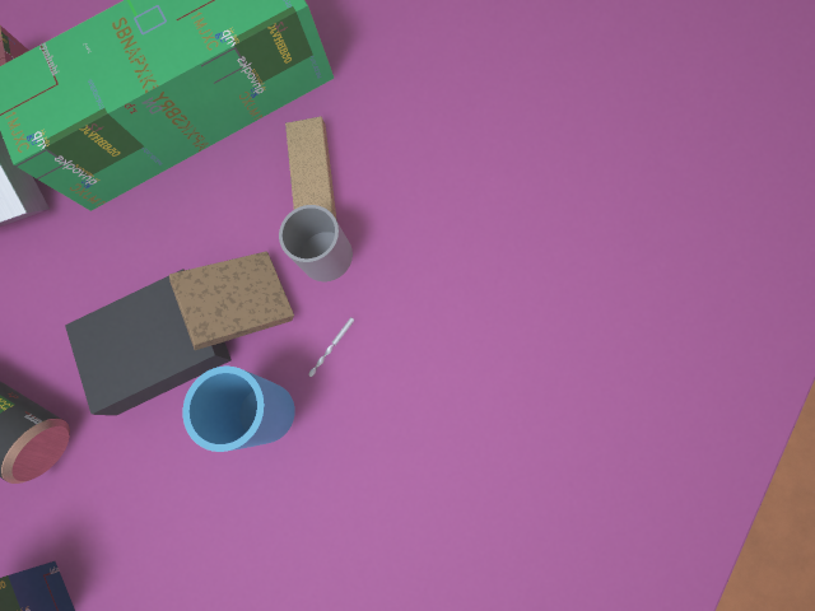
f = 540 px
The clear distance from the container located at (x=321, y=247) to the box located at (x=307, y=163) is 0.5 centimeters.
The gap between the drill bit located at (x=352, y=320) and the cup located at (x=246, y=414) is 2.1 centimeters.
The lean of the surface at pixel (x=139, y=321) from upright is 90 deg.
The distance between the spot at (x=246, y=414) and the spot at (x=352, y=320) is 10.9 centimeters.
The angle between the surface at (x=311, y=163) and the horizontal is 0 deg.
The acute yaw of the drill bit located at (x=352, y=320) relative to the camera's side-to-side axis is 54 deg.
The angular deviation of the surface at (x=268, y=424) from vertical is 2 deg.
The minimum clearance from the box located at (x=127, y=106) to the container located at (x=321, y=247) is 12.4 centimeters.
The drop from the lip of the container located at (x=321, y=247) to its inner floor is 4.9 centimeters.
